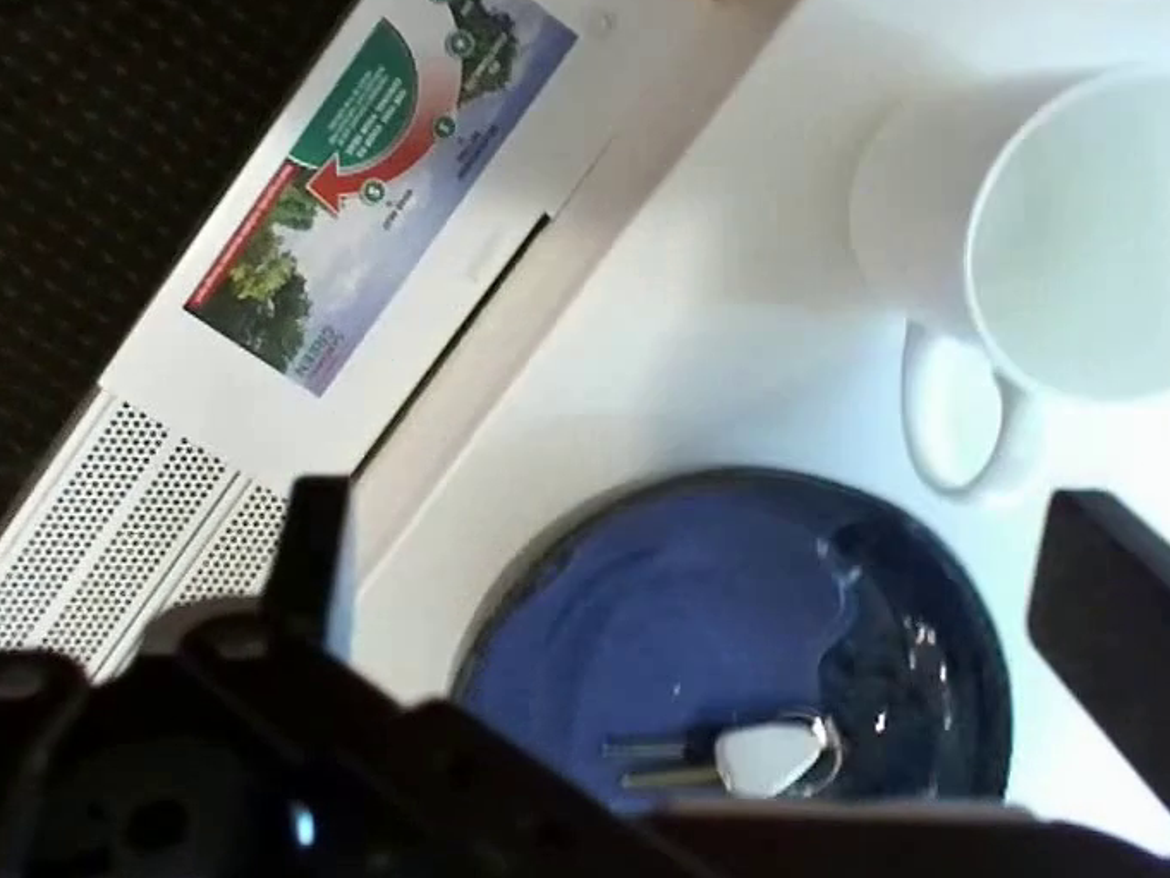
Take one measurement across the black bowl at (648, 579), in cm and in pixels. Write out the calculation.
Actual size ≈ 16.3 cm
Opposite edges: (468, 645), (992, 628)
Apparent size = √((992 − 468)² + (645 − 628)²) = 524 px
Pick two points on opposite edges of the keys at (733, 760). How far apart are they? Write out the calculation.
Actual size ≈ 7.5 cm
Opposite edges: (624, 772), (838, 749)
Apparent size = √((838 − 624)² + (772 − 749)²) = 215 px
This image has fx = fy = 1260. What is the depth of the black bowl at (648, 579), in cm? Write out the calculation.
Distance = focal length × actual size ÷ apparent size = 1260 × 16.3 ÷ 524 = 39.2 cm
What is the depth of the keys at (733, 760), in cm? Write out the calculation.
Distance = focal length × actual size ÷ apparent size = 1260 × 7.5 ÷ 215 = 44.0 cm
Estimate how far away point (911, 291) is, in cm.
36.6
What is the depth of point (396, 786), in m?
0.09
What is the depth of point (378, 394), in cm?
59.2
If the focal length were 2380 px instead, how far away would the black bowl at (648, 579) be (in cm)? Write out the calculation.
Distance = focal length × actual size ÷ apparent size = 2380 × 16.3 ÷ 524 = 74.0 cm
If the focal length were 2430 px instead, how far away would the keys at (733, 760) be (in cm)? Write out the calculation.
Distance = focal length × actual size ÷ apparent size = 2430 × 7.5 ÷ 215 = 84.8 cm
